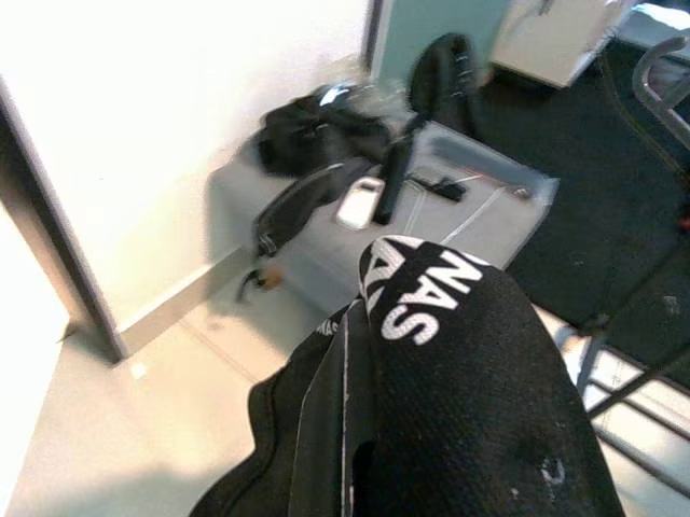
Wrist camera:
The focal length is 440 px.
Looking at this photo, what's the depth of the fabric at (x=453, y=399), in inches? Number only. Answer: 3
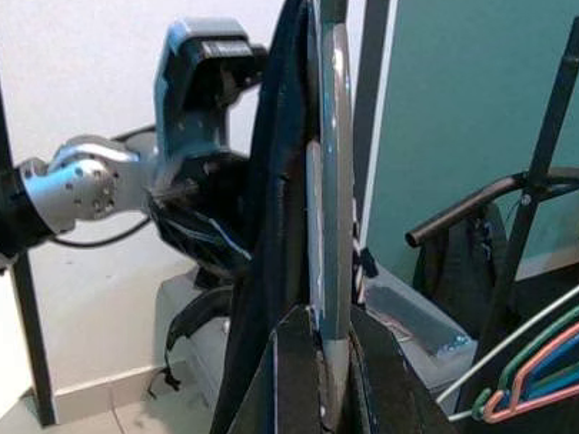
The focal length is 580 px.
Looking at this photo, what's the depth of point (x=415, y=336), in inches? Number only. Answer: 41
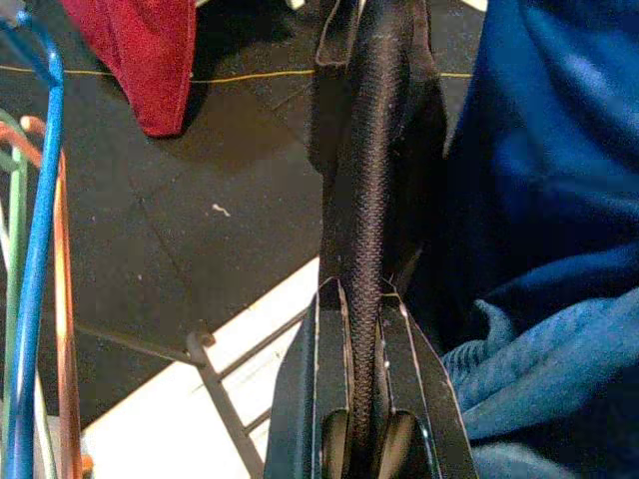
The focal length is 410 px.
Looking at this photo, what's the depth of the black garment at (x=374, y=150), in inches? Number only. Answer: 4
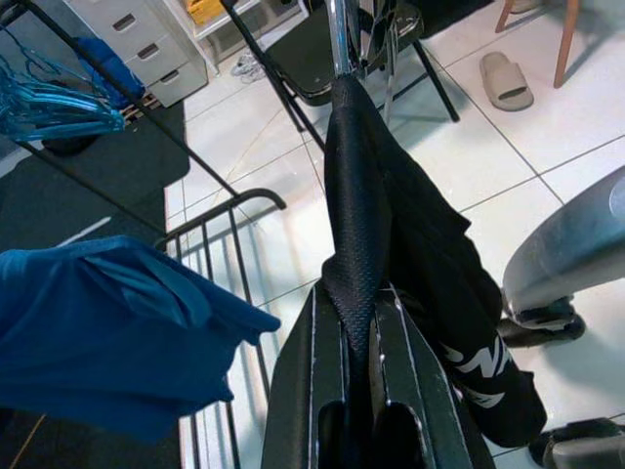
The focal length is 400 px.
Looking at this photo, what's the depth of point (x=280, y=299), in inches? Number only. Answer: 46
